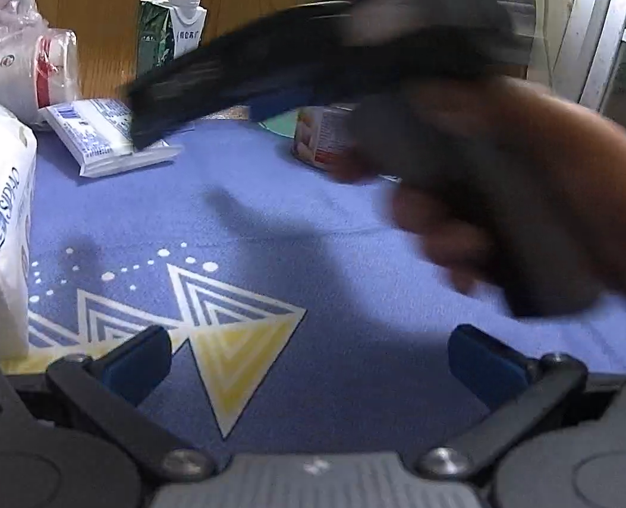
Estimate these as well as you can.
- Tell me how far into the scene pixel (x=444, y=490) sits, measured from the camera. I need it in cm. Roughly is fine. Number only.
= 5
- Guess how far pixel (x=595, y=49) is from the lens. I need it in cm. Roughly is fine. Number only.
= 61
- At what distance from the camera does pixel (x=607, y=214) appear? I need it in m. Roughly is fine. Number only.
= 0.11
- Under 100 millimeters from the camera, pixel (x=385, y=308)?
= no
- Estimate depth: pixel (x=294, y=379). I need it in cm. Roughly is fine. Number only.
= 17
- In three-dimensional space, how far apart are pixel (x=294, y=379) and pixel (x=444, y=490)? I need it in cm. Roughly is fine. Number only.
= 12
